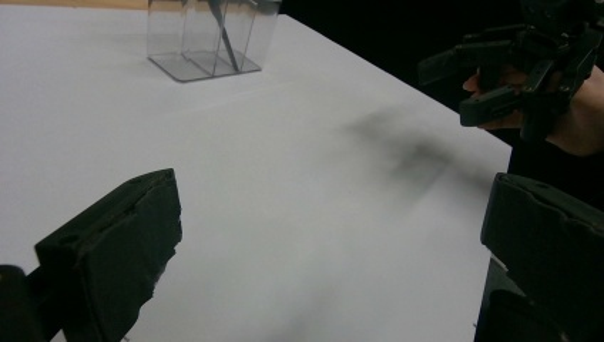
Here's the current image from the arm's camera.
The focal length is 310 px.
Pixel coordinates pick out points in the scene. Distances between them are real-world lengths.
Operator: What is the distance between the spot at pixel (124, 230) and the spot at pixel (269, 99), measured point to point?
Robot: ~29.9 centimeters
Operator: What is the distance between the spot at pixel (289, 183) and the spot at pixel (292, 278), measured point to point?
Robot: ~8.6 centimeters
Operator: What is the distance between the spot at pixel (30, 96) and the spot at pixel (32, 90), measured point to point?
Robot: ~0.9 centimeters
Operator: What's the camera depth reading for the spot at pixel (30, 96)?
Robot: 22.7 centimeters.
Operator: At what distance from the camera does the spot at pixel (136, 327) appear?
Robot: Looks like 14.0 centimeters.
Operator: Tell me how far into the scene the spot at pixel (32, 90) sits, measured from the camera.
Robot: Somewhere near 23.2 centimeters.
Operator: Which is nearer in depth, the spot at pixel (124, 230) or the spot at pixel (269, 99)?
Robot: I'd say the spot at pixel (124, 230).
